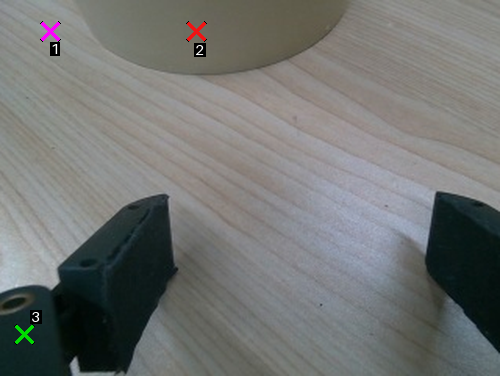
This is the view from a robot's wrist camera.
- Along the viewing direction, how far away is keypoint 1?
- approx. 162 millimeters
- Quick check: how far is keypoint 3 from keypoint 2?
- approx. 110 millimeters
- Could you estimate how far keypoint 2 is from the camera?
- approx. 125 millimeters
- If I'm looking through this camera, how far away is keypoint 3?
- approx. 48 millimeters
